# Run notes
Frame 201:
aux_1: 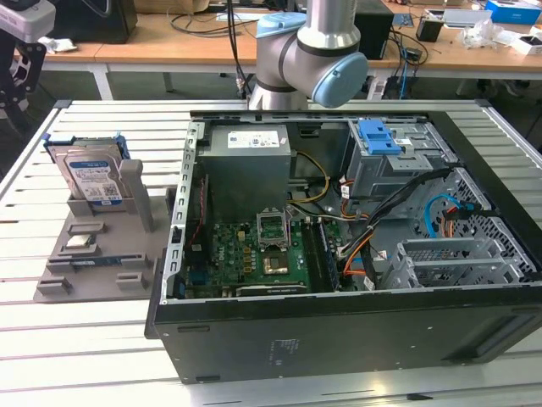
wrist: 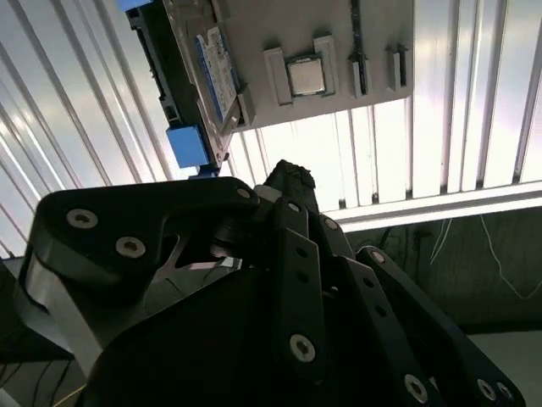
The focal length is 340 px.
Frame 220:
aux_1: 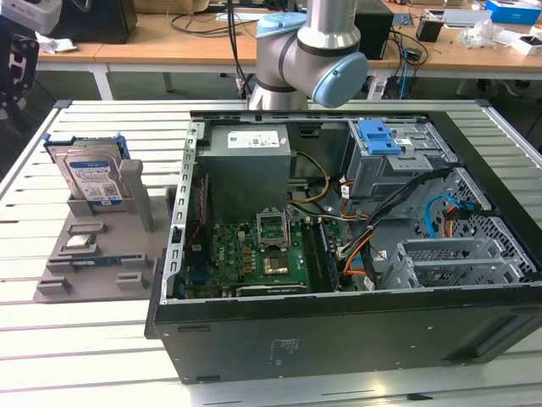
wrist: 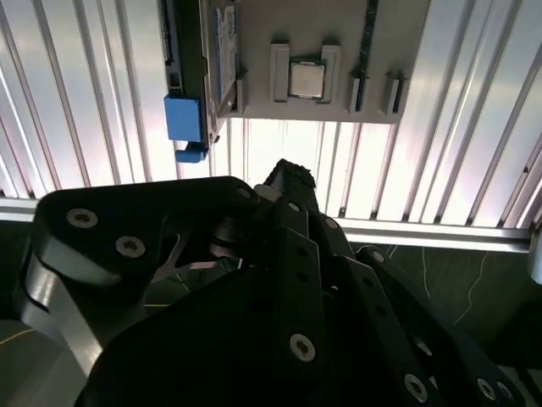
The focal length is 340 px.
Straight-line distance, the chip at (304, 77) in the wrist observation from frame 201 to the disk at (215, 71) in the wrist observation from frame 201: 10.5cm.
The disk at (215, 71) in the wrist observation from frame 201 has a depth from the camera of 25.1cm.
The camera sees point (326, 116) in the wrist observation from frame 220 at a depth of 35.0cm.
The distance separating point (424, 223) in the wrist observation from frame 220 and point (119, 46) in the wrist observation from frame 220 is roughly 40.3cm.
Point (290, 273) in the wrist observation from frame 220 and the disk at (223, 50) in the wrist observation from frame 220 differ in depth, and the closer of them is point (290, 273) in the wrist observation from frame 220.
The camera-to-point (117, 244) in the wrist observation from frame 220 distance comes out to 7.1cm.
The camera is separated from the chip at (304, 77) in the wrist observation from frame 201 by 32.3cm.
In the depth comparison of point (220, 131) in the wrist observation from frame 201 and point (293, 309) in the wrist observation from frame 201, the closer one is point (293, 309) in the wrist observation from frame 201.
